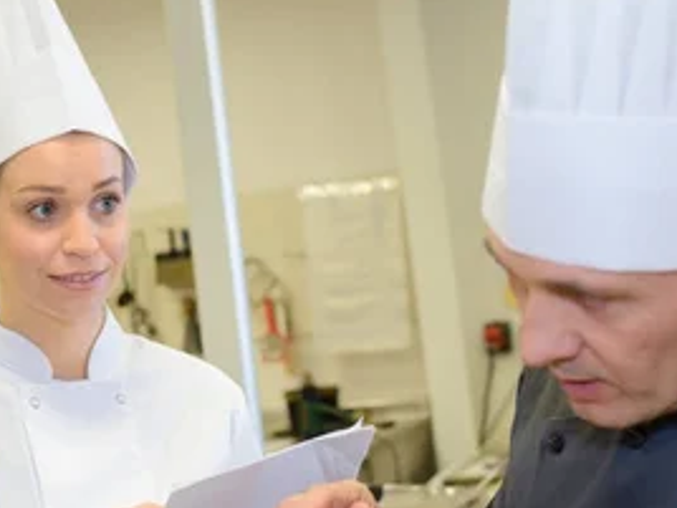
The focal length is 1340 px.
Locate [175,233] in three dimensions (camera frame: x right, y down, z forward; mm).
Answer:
(-673, -84, 5498)

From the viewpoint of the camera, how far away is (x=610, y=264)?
43.0 inches

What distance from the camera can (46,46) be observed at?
1.72m

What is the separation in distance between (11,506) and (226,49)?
13.6 feet

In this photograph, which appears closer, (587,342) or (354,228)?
(587,342)

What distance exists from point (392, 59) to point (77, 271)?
3.67 meters

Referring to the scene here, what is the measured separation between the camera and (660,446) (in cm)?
127

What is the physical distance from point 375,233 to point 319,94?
62cm

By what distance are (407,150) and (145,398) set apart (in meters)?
3.52

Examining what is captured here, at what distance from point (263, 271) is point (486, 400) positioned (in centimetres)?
105

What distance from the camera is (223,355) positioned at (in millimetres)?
2293

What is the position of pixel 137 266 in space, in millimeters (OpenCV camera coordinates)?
(-837, 51, 5533)

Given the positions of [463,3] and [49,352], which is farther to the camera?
[463,3]

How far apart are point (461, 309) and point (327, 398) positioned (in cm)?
63

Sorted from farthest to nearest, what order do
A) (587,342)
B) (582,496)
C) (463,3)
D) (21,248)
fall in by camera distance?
(463,3)
(21,248)
(582,496)
(587,342)

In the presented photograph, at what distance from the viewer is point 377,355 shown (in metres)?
5.40

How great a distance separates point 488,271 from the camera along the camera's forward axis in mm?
5294

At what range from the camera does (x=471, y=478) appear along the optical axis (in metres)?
4.36

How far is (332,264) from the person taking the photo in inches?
211

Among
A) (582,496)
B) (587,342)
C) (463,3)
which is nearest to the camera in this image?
(587,342)

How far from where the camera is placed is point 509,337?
207 inches

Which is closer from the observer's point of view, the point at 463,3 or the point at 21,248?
the point at 21,248

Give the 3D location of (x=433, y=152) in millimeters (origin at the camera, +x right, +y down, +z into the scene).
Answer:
(358, -383, 5200)
